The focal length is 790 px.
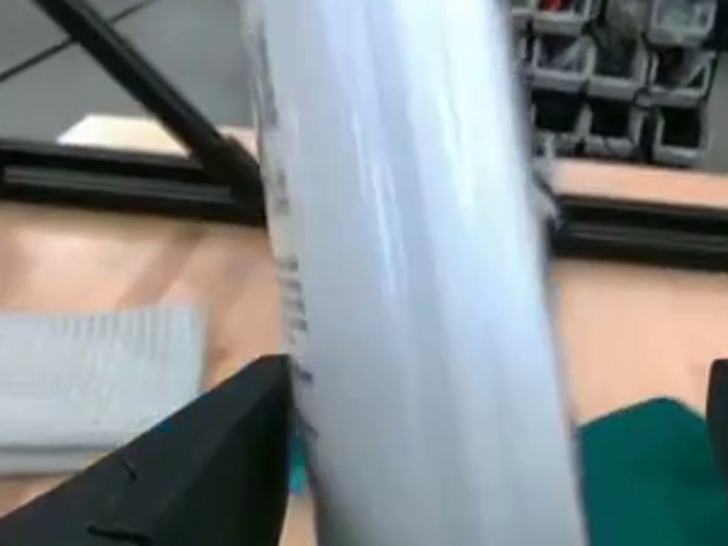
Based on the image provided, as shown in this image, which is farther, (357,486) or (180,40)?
(180,40)

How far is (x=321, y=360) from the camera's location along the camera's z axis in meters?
0.08

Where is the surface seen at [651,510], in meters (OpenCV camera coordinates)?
(0.126, 0.104, 0.335)

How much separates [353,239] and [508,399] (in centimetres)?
2.2

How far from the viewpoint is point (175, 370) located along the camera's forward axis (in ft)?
1.36

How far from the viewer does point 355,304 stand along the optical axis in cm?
7.9

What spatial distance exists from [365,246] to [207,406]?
2.7 centimetres

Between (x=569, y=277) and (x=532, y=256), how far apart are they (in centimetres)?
47.8

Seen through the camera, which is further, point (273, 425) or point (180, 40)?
point (180, 40)

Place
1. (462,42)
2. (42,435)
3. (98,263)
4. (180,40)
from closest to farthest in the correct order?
(462,42) < (42,435) < (98,263) < (180,40)

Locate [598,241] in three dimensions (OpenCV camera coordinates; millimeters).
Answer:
(171, -23, 556)

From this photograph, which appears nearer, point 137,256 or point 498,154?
point 498,154

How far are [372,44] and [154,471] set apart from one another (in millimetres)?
44

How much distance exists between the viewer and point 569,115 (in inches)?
83.55

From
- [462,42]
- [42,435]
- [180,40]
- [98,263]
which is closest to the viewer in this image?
[462,42]

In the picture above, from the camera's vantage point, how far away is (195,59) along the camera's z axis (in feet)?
10.92

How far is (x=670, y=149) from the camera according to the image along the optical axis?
2.11m

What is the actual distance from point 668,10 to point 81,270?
1808mm

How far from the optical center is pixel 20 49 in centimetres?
334.8

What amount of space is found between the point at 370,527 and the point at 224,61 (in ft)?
11.20

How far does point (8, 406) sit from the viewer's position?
389mm

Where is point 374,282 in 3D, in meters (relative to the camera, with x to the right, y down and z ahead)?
(0.001, 0.001, 0.078)

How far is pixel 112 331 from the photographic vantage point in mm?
442
